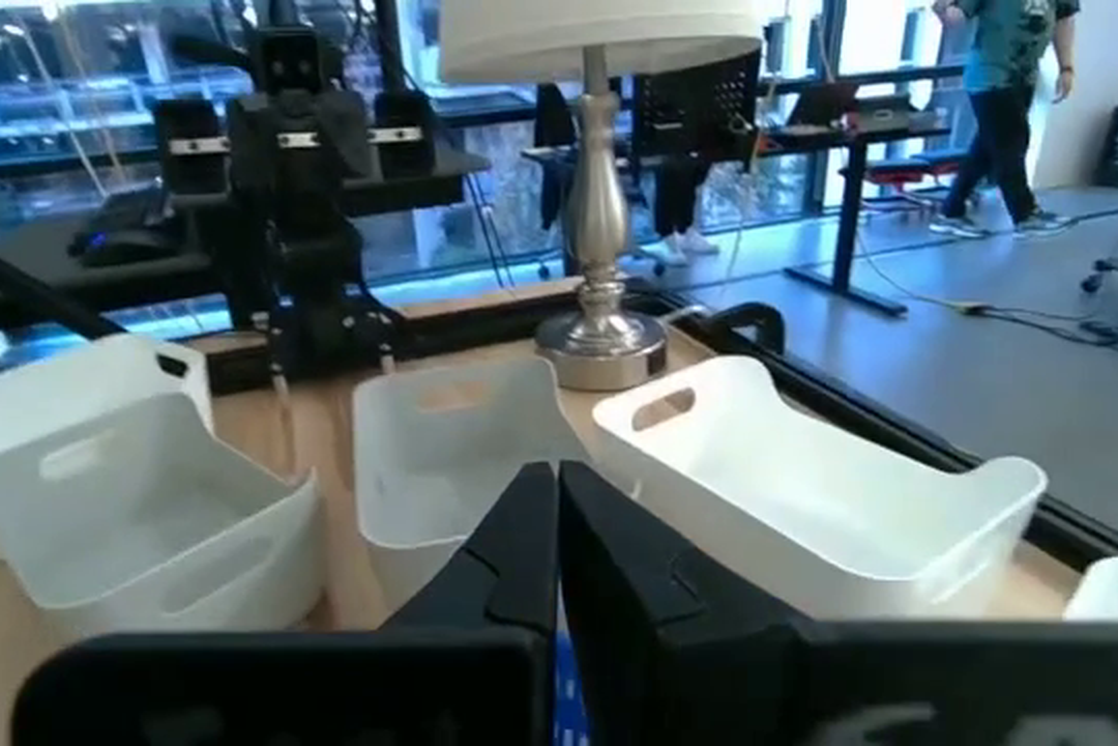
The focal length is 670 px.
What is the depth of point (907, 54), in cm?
385.4
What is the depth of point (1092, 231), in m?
3.774
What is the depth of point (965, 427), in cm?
216.6
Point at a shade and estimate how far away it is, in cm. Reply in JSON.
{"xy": [512, 40], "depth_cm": 44.8}
